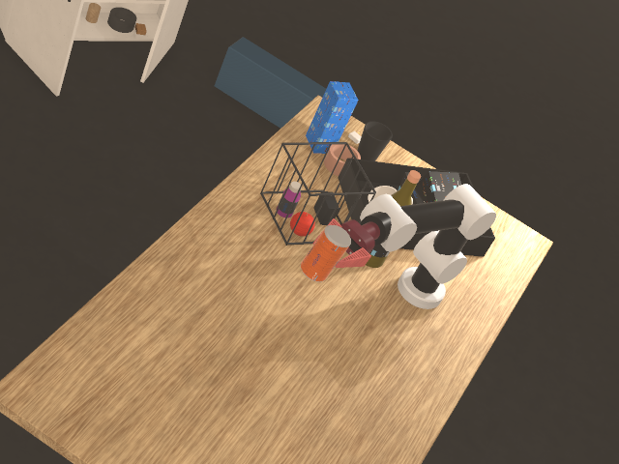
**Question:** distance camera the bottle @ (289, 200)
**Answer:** approx. 3.11 meters

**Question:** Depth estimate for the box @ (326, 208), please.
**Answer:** approx. 3.15 meters

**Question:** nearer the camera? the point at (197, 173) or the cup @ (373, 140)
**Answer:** the cup @ (373, 140)

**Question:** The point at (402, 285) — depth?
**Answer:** approx. 3.08 meters

